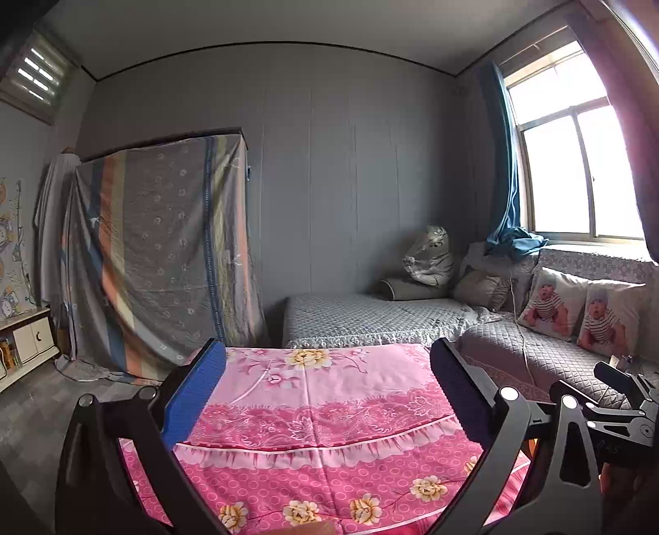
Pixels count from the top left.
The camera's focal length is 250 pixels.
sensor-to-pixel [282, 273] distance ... 2.03 metres
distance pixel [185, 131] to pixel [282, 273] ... 1.56 metres
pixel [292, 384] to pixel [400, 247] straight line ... 1.87 metres
